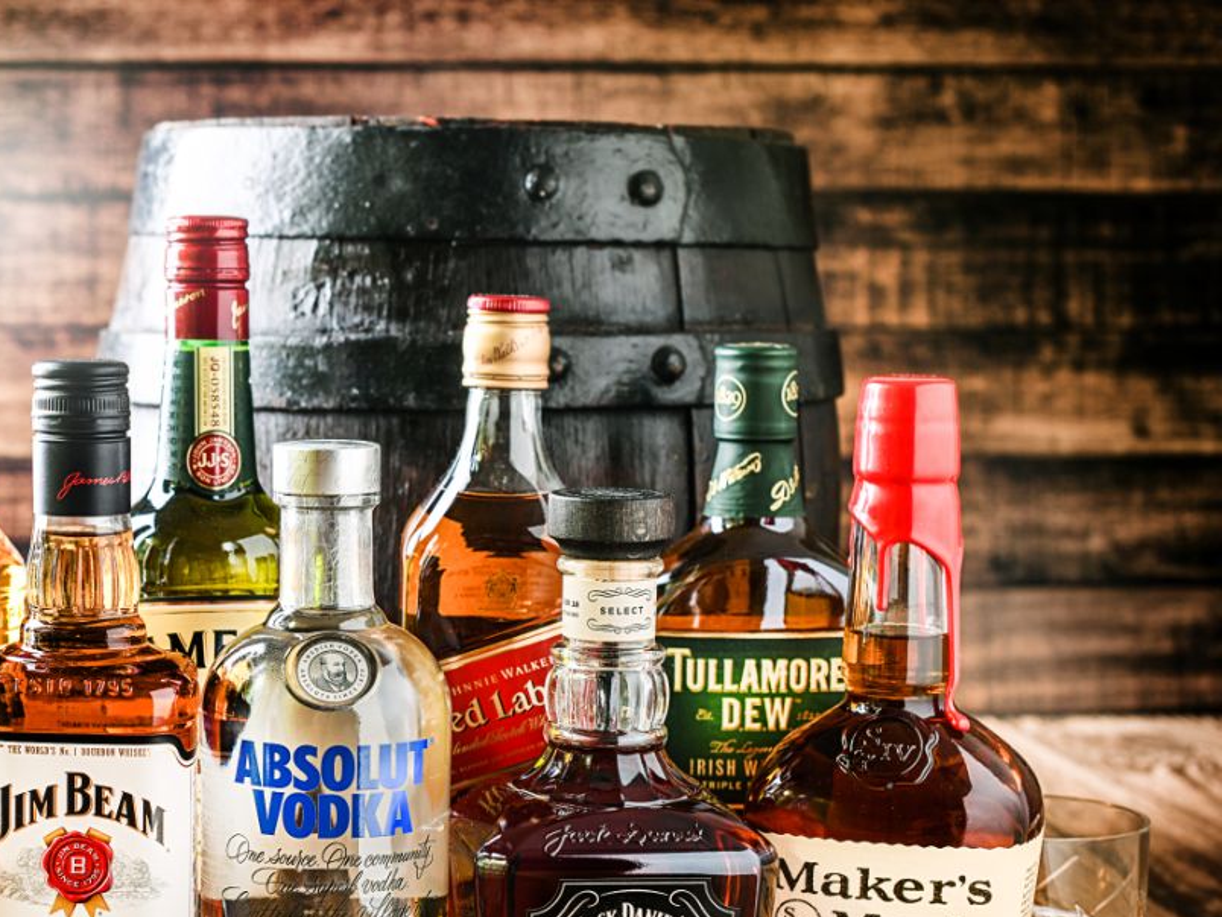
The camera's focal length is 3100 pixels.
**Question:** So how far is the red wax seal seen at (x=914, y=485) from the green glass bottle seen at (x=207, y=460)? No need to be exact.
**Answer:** About 0.3 m

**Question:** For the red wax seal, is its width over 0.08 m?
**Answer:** Nope

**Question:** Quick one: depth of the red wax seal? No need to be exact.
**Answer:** About 1.2 m

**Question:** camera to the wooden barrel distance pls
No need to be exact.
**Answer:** About 1.3 m

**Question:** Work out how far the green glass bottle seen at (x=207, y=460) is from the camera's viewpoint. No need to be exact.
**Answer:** About 1.2 m

